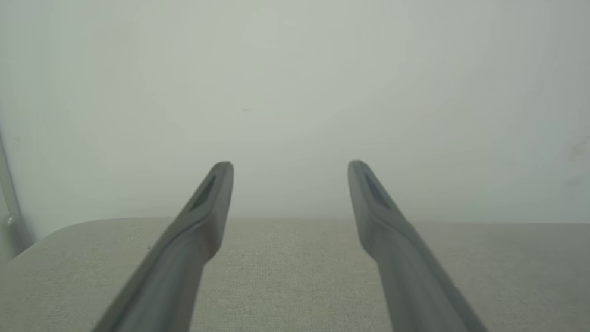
Report the depth value at the spot at <336, 106>.
A: 3800 millimetres B: 2103 millimetres C: 1163 millimetres D: 644 millimetres

D: 644 millimetres

How much further from the lens than the spot at <86, 31> is the spot at <48, 185>?
A: 42 millimetres B: 72 millimetres C: 25 millimetres D: 122 millimetres

D: 122 millimetres

In this picture, how far from the camera is the spot at <28, 112>?
A: 888 millimetres B: 1746 millimetres C: 1245 millimetres D: 633 millimetres

D: 633 millimetres

Estimate depth: the spot at <410, 103>.
A: 645 millimetres B: 347 millimetres

A: 645 millimetres

Tell me how far it is between the spot at <86, 31> and the spot at <410, 103>.
A: 701 millimetres B: 1168 millimetres

A: 701 millimetres

